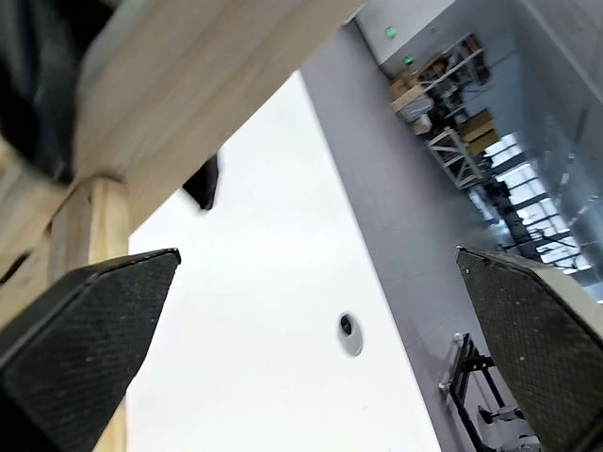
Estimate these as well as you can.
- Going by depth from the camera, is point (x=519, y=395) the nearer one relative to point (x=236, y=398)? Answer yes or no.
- Yes.
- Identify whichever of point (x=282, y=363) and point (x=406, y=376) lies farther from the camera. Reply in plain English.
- Probably point (x=406, y=376).
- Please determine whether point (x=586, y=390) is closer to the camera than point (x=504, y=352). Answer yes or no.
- Yes.
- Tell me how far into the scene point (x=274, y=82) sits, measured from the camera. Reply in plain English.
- Point (x=274, y=82) sits about 9.3 centimetres away.
